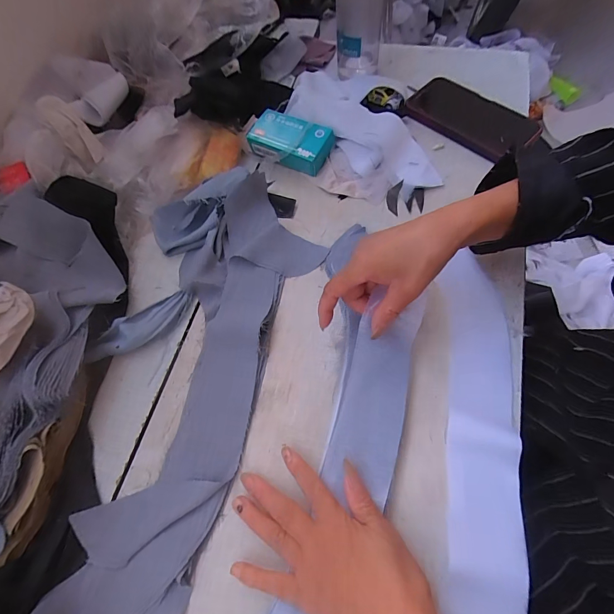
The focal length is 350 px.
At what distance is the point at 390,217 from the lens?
419 millimetres

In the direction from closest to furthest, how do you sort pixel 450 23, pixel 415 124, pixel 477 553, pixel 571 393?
pixel 477 553
pixel 571 393
pixel 415 124
pixel 450 23

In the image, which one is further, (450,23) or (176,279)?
(450,23)

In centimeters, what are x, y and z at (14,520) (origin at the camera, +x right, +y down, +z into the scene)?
(-23.8, 17.4, 28.1)

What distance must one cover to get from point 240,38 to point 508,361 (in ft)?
1.657

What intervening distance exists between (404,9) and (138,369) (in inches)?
54.31

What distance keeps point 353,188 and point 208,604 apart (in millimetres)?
442

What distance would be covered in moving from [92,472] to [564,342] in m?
0.532

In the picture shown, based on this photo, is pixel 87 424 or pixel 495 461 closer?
pixel 495 461

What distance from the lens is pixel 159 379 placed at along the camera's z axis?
36.1 centimetres

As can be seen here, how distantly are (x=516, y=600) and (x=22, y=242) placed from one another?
0.542 m

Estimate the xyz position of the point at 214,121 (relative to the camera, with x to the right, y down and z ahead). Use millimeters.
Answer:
(-118, -237, 443)

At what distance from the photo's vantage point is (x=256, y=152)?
47.4 centimetres

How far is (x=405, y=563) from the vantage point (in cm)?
24.5

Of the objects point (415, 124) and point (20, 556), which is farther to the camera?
point (415, 124)

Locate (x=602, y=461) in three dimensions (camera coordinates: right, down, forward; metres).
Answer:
(0.259, 0.136, 0.304)

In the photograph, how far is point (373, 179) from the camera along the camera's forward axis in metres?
0.433

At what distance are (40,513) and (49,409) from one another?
0.283 ft

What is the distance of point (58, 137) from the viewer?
406mm

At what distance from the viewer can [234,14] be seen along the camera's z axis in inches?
19.33

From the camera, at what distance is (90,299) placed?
35.4cm

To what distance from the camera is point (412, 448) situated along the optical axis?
31.3 cm

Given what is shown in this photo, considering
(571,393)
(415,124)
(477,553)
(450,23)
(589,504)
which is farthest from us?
(450,23)
